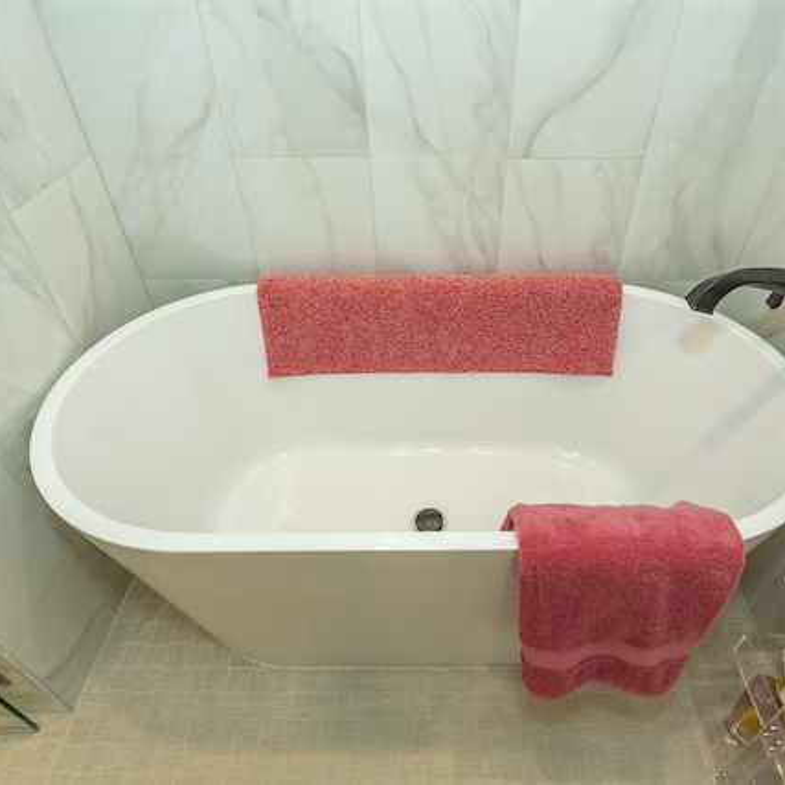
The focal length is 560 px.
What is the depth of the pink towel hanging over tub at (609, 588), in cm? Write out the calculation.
Edges: (518, 567), (744, 567)
True span ≈ 32.5 cm
Apparent span = 744 - 518 = 226 px
Distance from the camera = focal length · true span / apparent span = 560 · 32.5 / 226 = 80.5 cm
